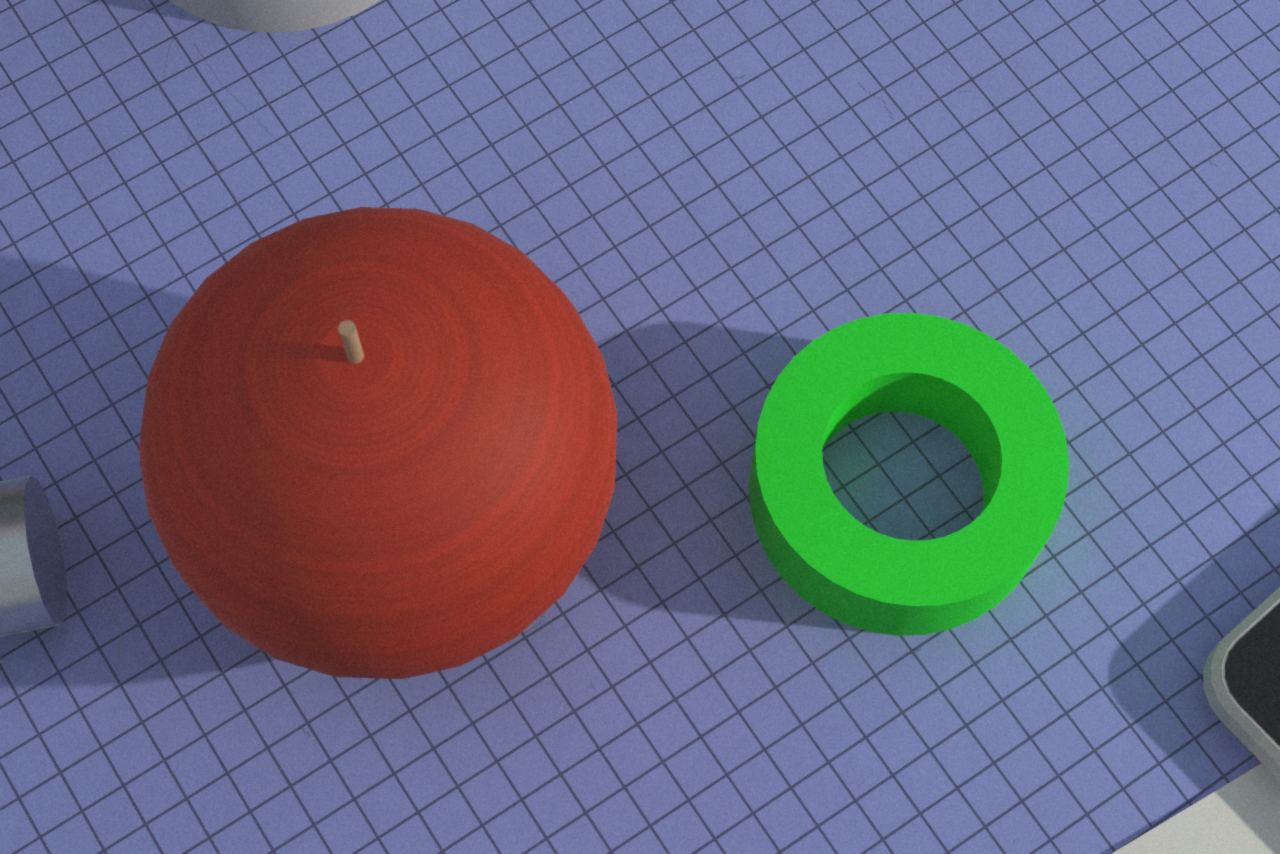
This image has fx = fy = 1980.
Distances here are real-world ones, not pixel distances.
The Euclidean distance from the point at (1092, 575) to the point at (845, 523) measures 5 cm.
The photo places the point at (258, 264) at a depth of 31 cm.
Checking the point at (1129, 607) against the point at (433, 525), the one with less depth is the point at (433, 525).
